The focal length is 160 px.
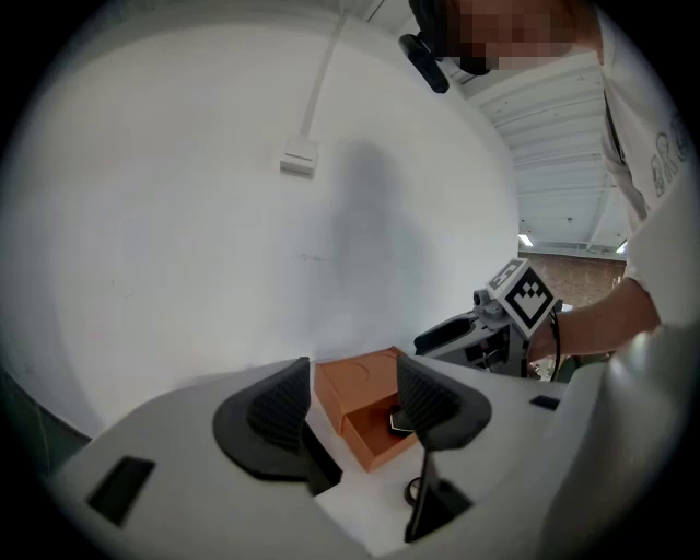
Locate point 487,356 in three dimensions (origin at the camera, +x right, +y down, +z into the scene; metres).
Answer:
(0.165, 0.095, 0.158)

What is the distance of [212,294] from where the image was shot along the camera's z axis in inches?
13.27

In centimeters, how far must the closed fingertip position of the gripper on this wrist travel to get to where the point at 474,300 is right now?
20.6

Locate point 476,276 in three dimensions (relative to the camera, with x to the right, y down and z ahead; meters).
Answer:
(0.704, -0.013, 0.810)

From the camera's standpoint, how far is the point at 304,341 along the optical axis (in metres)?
0.453

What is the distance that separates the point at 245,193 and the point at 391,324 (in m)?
0.602

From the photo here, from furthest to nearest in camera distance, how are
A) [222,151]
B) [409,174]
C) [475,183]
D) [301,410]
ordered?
1. [475,183]
2. [409,174]
3. [222,151]
4. [301,410]

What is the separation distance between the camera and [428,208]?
1.931ft

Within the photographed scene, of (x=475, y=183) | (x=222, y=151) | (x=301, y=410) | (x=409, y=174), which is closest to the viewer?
(x=301, y=410)

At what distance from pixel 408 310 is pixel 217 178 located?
0.726m

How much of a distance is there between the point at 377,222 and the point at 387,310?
29.7 cm

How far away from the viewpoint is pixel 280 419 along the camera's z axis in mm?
71

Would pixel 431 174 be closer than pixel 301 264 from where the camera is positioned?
No

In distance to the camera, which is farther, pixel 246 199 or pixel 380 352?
pixel 380 352

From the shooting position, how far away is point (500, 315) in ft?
0.508

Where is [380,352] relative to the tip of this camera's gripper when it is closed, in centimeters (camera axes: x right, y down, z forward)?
(7.0, 15.6, 32.8)

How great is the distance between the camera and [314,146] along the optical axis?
0.346m

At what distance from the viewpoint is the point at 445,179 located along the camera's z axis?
0.618m

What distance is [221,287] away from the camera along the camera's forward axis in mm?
345

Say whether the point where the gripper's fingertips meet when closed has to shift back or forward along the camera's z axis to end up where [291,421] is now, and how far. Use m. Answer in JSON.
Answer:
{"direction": "back", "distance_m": 0.031}

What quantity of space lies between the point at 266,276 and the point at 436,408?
422 mm

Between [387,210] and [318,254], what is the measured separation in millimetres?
270

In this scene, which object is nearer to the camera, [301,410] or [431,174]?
[301,410]

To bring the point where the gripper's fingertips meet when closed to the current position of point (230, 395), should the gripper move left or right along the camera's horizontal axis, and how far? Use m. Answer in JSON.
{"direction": "left", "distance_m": 0.062}

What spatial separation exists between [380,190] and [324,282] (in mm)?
340

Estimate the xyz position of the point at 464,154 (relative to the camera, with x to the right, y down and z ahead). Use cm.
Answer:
(61.3, -68.0, 67.4)

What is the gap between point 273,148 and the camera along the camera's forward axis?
34.4 cm
